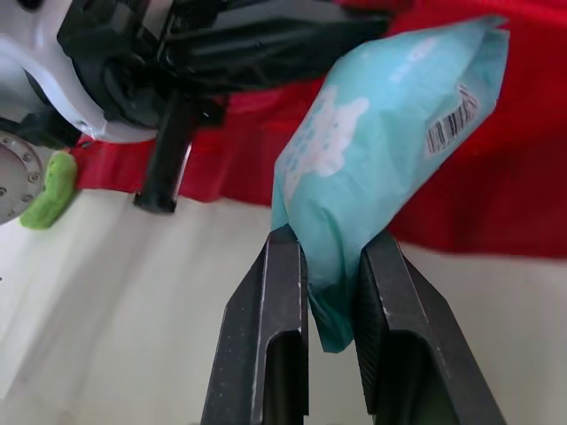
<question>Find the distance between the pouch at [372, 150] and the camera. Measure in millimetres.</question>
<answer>74</answer>
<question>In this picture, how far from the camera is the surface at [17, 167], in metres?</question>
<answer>0.198</answer>
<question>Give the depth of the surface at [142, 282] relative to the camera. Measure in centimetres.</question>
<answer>20.5</answer>
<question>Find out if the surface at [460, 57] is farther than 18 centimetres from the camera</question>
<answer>no</answer>
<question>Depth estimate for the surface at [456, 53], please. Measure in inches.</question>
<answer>3.3</answer>
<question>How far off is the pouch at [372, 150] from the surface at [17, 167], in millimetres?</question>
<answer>214</answer>
